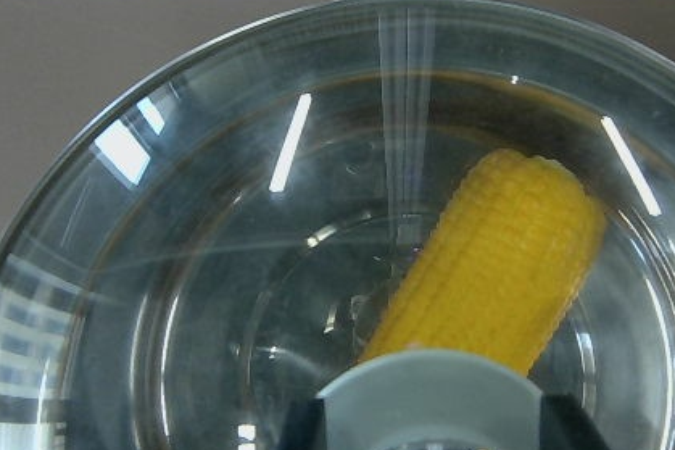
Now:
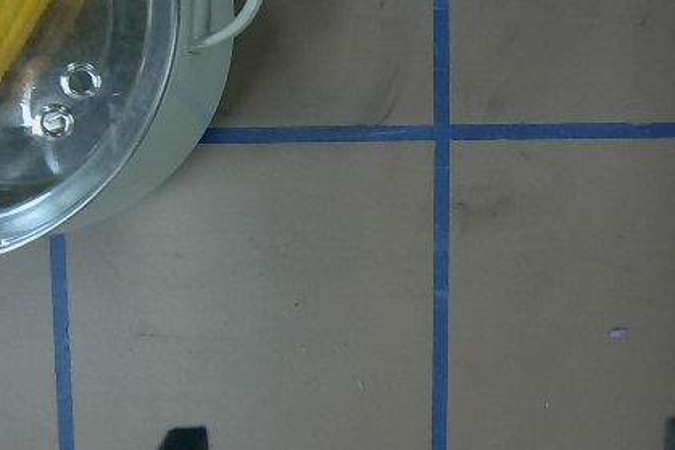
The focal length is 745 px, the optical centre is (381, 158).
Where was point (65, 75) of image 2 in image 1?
out of view
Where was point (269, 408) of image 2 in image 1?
out of view
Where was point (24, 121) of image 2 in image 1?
out of view
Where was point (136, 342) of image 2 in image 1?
out of view
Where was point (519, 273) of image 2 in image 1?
out of view
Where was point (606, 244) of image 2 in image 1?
out of view
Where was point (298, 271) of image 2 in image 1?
out of view
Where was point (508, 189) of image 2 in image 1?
out of view
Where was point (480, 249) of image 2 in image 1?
out of view
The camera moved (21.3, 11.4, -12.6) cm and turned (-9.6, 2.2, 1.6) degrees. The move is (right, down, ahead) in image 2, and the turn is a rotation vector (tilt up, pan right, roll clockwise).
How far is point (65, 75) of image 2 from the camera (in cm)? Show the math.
Match in image 1: out of view, so can't triangulate
Depth ≈ 39.8 cm
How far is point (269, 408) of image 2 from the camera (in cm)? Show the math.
Match in image 1: out of view, so can't triangulate
Depth ≈ 48.2 cm
